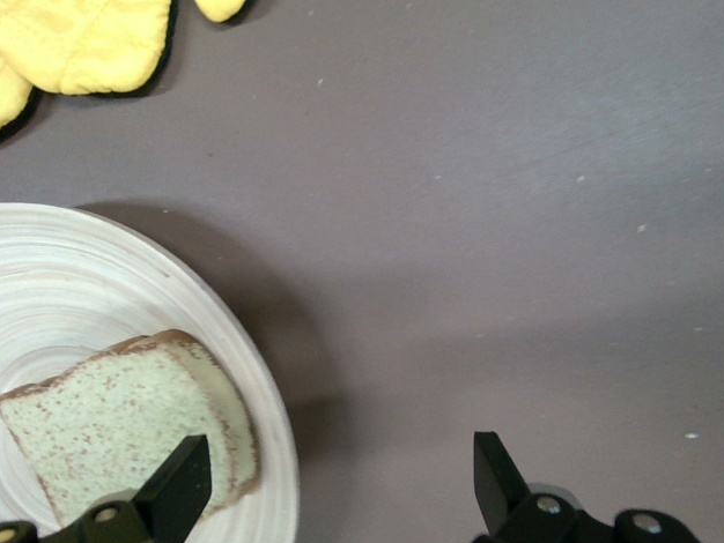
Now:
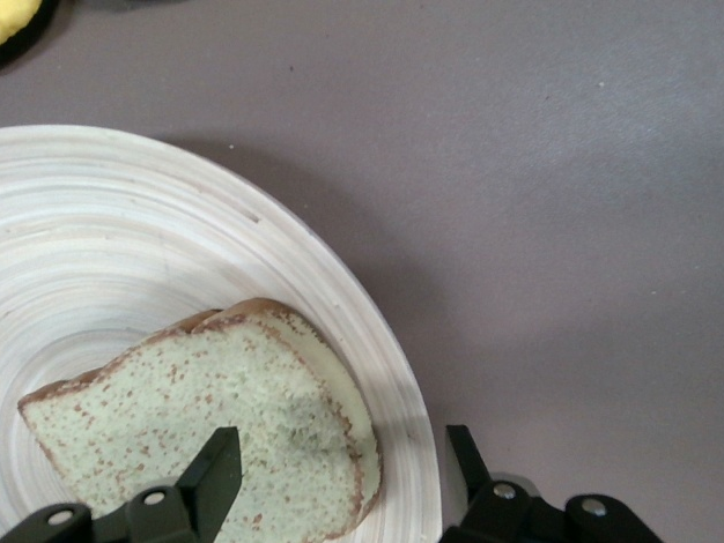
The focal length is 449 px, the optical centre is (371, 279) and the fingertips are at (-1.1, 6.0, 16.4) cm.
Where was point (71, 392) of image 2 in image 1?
[34, 393]
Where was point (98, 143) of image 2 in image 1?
[57, 217]
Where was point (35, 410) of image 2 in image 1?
[7, 405]
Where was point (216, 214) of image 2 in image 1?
[141, 269]
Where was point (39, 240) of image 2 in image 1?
[16, 279]
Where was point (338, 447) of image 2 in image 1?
[219, 442]
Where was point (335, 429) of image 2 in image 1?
[217, 428]
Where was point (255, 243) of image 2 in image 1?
[168, 291]
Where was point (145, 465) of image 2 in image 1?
[87, 450]
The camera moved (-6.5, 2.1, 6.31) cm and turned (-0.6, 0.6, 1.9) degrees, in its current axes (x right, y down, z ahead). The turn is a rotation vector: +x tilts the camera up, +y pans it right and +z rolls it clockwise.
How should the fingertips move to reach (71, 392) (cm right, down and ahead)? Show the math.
Same point in image 1: (34, 393)
Lens distortion: small
Corrected for the turn = (34, 393) rotated by (0.6, -0.6, -1.9) degrees = (31, 400)
Shift in x = 31 − 71 = -40 px
Pixels from centre = 31 − 371 = -340 px
Depth = (focal length × move right − pixels from centre × move ahead) ÷ shift = (449 × (-6.5) − (-340) × 6.31) ÷ (-40) = (-2918.5 − (-2145.4)) ÷ (-40) = -773.1 ÷ (-40) = 19.3 cm
Right of the camera ≈ -13.1 cm
Down from the camera ≈ 4.9 cm
From the fingertips = (right, down, depth) − fingertips = (-13.1, 4.9, 19.3) − (-1.1, 6.0, 16.4) = (-12.0, -1.1, 2.9) cm
Is that point where the fingertips would close? no
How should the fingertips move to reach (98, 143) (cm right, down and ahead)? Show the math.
Same point in image 1: (57, 217)
Lens distortion: small
Corrected for the turn = (57, 217) rotated by (0.6, -0.6, -1.9) degrees = (48, 222)
Shift in y = 222 − 143 = 79 px
Pixels from centre = 222 − 279 = -57 px
Depth = (focal length × move down − pixels from centre × move ahead) ÷ shift = (449 × 2.1 − (-57) × 6.31) ÷ 79 = (942.9 − (-359.67)) ÷ 79 = 1302.57 ÷ 79 = 16.5 cm
Right of the camera = (x − centre x) × depth ÷ focal length = (98 − 371) × 16.5 ÷ 449 = -10.0 cm
Down from the camera = (y − centre y) × depth ÷ focal length = (143 − 279) × 16.5 ÷ 449 = -5.0 cm
From the fingertips = (right, down, depth) − fingertips = (-10.0, -5.0, 16.5) − (-1.1, 6.0, 16.4) = (-8.9, -11.0, 0.1) cm
Is that point where the fingertips would close? no
